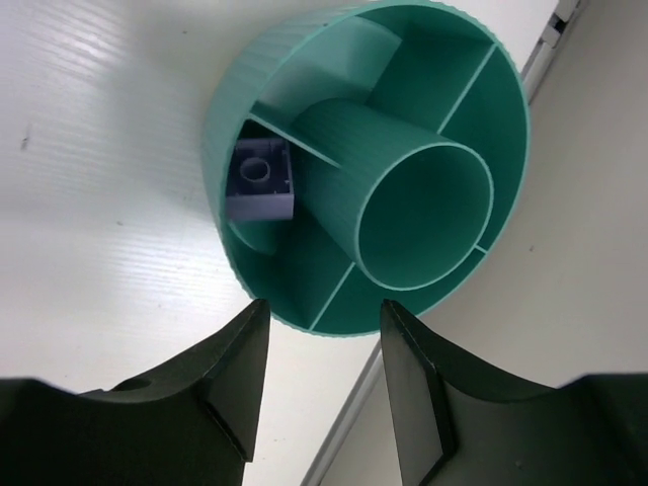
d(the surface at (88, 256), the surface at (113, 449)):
21.1 cm
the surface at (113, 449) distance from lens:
4.6 cm
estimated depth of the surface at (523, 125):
18.2 cm
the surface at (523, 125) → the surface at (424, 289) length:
9.6 cm
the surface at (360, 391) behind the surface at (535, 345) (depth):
8.9 cm
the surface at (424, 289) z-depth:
22.2 cm
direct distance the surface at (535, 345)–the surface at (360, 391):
17.2 cm
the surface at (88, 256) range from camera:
22.3 cm
